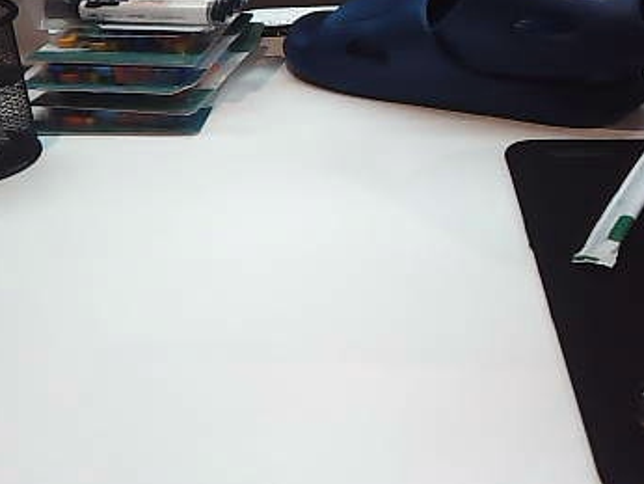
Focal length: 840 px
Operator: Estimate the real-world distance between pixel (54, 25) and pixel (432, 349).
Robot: roughly 41.5 centimetres
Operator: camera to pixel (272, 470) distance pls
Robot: roughly 31.1 centimetres
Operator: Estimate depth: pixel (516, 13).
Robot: roughly 53.8 centimetres
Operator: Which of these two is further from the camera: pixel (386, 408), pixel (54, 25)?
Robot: pixel (54, 25)
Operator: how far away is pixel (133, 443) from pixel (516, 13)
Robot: roughly 36.4 centimetres
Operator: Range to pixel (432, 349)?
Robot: roughly 36.7 centimetres
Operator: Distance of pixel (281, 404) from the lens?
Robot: roughly 34.0 centimetres
